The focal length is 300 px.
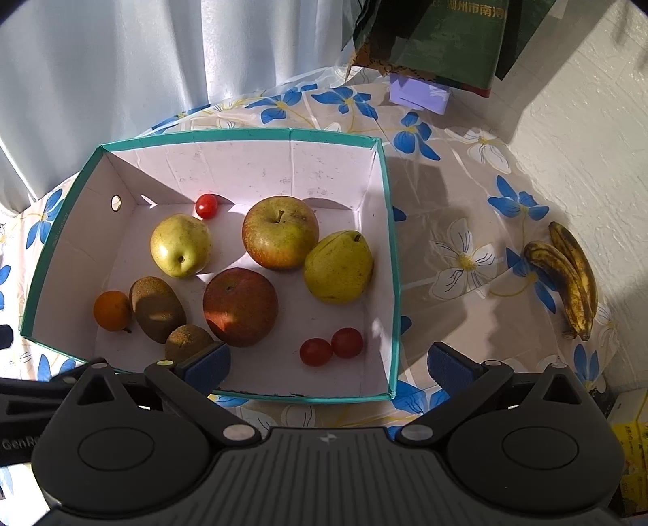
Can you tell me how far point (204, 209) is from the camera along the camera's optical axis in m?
0.306

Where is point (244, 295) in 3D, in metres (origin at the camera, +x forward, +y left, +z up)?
(0.231, 0.066, -0.018)

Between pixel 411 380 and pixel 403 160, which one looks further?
pixel 403 160

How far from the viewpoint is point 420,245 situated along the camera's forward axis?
1.058 ft

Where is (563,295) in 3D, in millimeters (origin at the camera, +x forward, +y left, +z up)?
(295, -297, -28)

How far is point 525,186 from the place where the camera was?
37.9 cm

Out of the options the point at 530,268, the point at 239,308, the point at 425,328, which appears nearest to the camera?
the point at 239,308

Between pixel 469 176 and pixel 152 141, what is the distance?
0.393 metres

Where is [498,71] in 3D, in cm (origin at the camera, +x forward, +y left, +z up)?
(23.1, -18.3, 21.6)

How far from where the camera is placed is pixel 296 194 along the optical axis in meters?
0.316

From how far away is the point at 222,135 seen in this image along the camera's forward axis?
0.241 metres

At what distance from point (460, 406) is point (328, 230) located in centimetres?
27.2

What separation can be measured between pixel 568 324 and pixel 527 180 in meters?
0.232

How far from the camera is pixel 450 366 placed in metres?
0.107

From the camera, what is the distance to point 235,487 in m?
0.039

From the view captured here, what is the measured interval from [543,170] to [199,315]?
1.718ft

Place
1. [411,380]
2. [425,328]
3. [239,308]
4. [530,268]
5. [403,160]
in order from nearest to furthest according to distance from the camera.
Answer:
[239,308]
[411,380]
[425,328]
[530,268]
[403,160]

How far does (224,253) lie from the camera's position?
303mm

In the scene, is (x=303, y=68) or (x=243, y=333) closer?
(x=243, y=333)

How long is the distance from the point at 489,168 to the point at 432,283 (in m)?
0.228

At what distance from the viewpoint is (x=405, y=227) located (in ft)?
1.088

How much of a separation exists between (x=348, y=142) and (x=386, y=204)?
7.3 cm

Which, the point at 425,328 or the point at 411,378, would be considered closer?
the point at 411,378
